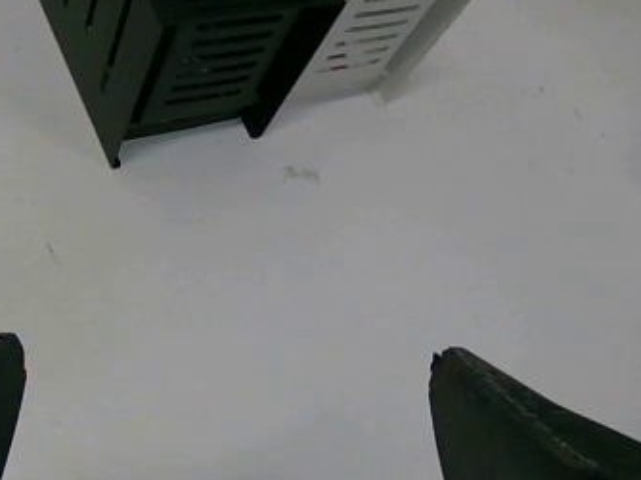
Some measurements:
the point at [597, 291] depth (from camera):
22.7 inches
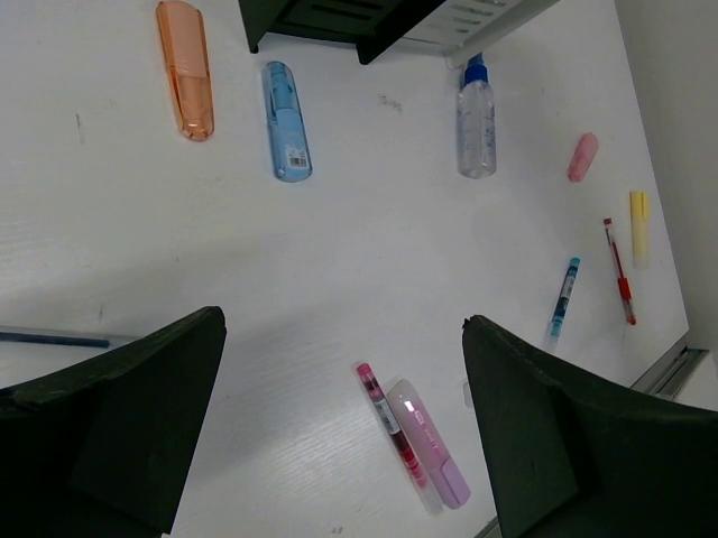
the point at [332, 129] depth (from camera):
13.5 inches
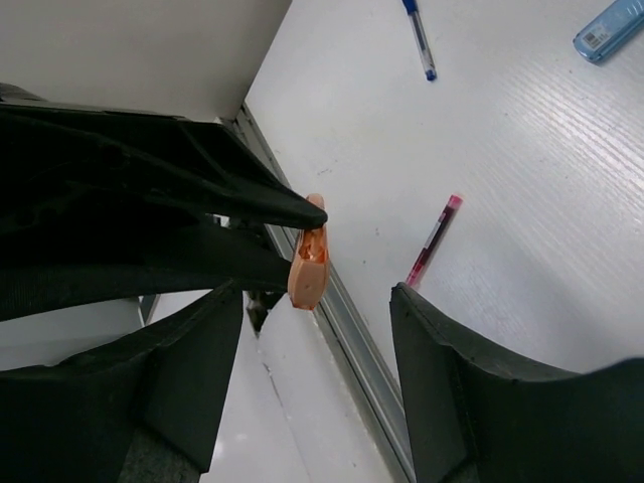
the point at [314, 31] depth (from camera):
21.9 inches
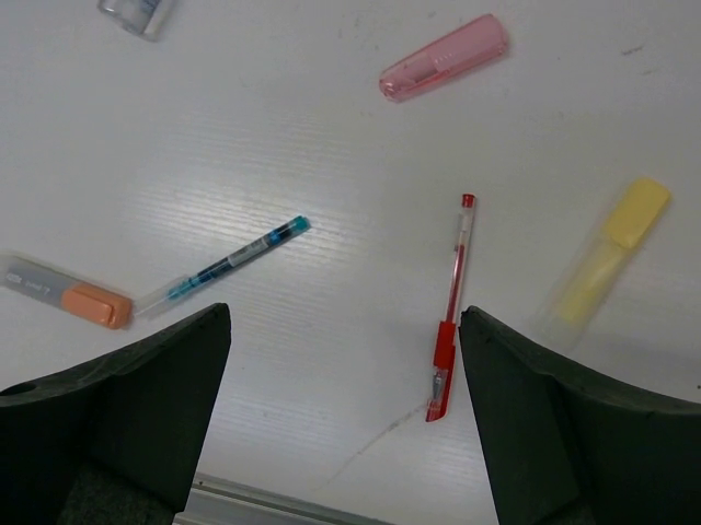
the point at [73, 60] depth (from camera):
13.0 inches
